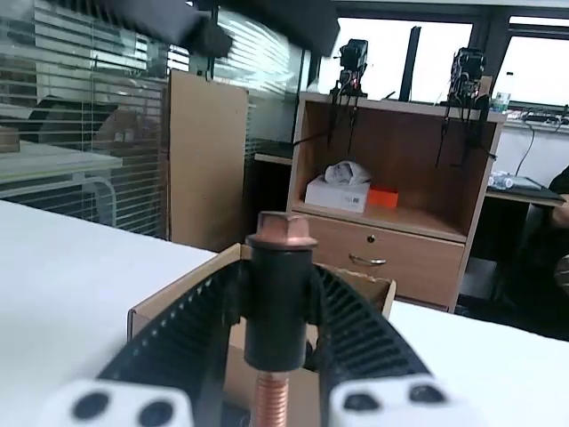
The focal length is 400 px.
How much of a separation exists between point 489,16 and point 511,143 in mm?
613

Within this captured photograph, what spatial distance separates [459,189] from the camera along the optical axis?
1276mm

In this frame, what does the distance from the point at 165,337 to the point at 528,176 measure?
1.918 m

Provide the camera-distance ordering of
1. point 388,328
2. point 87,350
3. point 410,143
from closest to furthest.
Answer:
point 388,328
point 87,350
point 410,143

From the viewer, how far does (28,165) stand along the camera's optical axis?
89.2 cm

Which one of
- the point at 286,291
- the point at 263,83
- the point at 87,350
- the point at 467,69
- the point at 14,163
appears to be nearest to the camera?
the point at 286,291

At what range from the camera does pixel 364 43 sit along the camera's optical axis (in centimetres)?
110.9

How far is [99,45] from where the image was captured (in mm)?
981

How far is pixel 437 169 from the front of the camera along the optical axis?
1.327 meters

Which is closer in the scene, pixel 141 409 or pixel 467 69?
pixel 141 409

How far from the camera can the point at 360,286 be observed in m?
0.357

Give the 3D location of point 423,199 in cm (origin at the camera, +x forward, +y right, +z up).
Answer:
(136.8, 44.8, 4.8)

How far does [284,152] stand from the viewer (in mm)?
1756

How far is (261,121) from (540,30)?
4.343 feet

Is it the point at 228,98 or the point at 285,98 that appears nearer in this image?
the point at 228,98

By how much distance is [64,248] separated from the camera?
0.455 metres

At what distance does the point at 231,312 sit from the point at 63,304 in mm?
292

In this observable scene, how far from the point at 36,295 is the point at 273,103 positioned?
1596 millimetres

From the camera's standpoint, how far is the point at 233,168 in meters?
1.490

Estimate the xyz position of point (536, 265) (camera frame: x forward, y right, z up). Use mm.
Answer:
(1612, 978, -207)

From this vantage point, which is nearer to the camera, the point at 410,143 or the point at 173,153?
the point at 173,153

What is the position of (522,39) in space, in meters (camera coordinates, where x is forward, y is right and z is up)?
(1.891, 1.084, 0.821)

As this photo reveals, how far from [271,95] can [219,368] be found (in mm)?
1799
